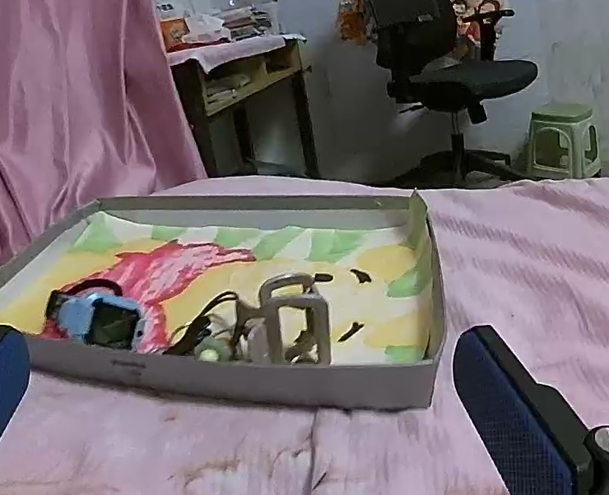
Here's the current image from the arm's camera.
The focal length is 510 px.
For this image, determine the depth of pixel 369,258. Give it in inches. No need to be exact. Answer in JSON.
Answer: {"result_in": 17}
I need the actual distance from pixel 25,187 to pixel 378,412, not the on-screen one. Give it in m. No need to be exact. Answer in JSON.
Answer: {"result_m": 0.83}
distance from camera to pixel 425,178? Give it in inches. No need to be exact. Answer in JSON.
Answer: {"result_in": 82}
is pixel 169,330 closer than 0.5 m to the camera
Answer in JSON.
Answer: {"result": true}
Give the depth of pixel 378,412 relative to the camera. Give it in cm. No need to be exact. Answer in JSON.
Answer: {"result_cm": 28}
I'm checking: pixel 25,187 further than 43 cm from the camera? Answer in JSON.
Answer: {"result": true}
